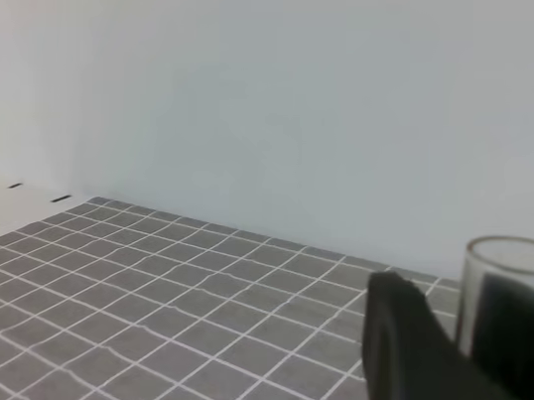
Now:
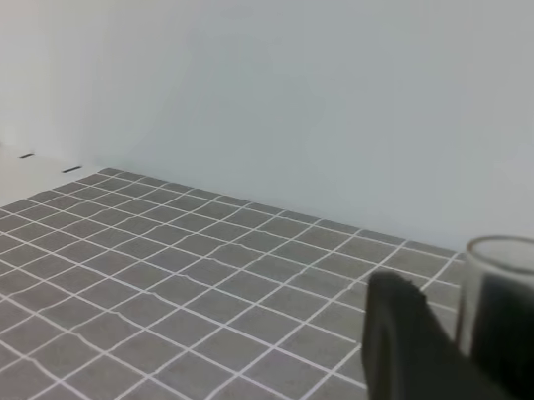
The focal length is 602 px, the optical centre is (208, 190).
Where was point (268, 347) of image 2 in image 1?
[257, 380]
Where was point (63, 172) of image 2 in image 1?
[52, 201]
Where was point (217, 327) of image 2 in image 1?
[207, 359]
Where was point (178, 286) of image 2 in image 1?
[167, 318]
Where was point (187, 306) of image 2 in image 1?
[176, 338]
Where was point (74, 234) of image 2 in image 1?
[64, 267]
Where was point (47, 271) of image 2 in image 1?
[37, 306]
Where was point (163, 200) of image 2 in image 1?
[151, 229]
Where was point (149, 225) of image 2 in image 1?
[138, 256]
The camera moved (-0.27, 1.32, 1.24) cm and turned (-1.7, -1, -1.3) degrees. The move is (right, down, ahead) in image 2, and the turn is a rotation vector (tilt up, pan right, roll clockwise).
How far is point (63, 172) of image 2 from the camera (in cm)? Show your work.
In image 1: (52, 201)
Lens distortion: small
Without the rotation = (52, 201) rotated by (1.7, 1, 1.3) degrees = (63, 180)
Shift in y = 180 - 172 = 8 px, too small to triangulate
Estimated depth ~ 91.8 cm
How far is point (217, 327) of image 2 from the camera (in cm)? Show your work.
In image 1: (207, 359)
Lens distortion: small
Without the rotation = (207, 359) rotated by (1.7, 1, 1.3) degrees = (214, 340)
Shift in y = 340 - 327 = 13 px
Pixels from centre = 340 - 190 = 150 px
Depth = (focal length * move down - pixels from centre * move ahead) / shift = (602 * 1.32 - 150 * 1.24) / 13 = (794.64 - 186) / 13 = 608.64 / 13 = 46.8 cm
